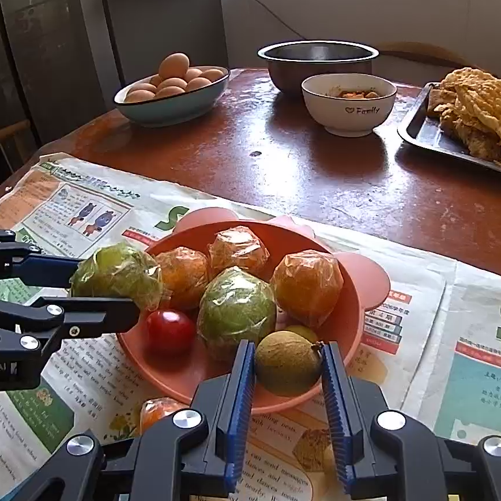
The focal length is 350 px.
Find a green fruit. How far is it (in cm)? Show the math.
Pixel: (286, 360)
Opposite edges: (259, 345), (313, 383)
Apparent size = sqrt((313 - 259)^2 + (383 - 345)^2) = 66 px
Actual size: about 2.2 cm
Depth = focal length * actual size / apparent size = 350 * 2.2 / 66 = 11.7 cm
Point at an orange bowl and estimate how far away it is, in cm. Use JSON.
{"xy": [366, 284], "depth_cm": 20.8}
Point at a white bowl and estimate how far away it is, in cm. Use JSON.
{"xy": [350, 117], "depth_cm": 36.4}
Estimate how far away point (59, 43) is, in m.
0.68
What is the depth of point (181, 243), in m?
0.25
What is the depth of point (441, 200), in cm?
30.7
